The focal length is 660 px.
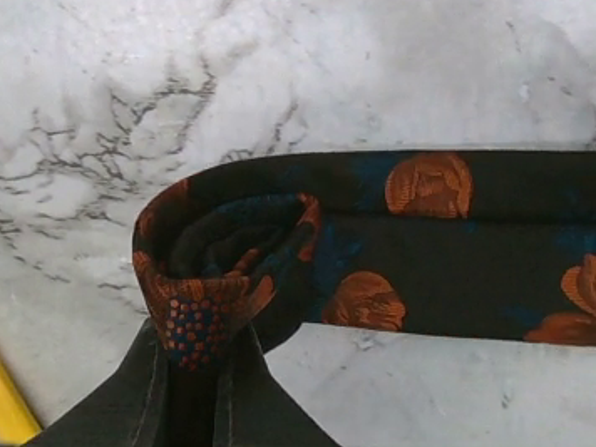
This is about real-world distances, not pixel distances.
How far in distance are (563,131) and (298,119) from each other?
69 mm

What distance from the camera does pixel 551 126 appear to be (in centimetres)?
17.7

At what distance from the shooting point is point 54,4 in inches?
7.09

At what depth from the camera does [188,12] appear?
0.178 metres

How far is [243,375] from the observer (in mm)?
106

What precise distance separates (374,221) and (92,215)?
83 millimetres

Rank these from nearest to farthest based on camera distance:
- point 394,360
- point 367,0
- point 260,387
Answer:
point 260,387 → point 367,0 → point 394,360

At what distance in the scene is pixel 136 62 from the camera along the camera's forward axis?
182 mm

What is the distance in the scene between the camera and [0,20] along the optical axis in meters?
0.182

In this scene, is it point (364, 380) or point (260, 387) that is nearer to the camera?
point (260, 387)

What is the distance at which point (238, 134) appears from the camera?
0.184 metres

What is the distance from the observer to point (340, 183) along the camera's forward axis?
0.588ft

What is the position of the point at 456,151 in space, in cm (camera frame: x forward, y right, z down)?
(17.8, 4.1, -1.9)

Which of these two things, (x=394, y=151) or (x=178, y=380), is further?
(x=394, y=151)

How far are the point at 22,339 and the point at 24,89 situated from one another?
3.13 inches

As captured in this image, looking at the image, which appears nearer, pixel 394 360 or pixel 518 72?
pixel 518 72

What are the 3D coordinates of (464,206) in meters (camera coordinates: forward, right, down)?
(0.178, 0.043, -0.004)

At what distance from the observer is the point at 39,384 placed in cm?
20.7

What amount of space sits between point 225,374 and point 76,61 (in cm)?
11.6

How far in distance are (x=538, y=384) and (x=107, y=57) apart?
6.06 inches

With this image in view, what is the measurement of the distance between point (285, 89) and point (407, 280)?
6.1 cm

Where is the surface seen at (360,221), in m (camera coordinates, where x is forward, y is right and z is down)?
(0.179, 0.016, 0.000)

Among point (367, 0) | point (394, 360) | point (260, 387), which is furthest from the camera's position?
point (394, 360)
